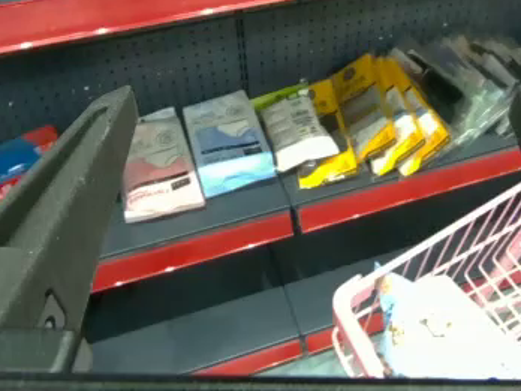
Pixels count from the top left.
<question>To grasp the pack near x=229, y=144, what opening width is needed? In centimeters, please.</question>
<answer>Best guess: 11.7 centimeters.</answer>
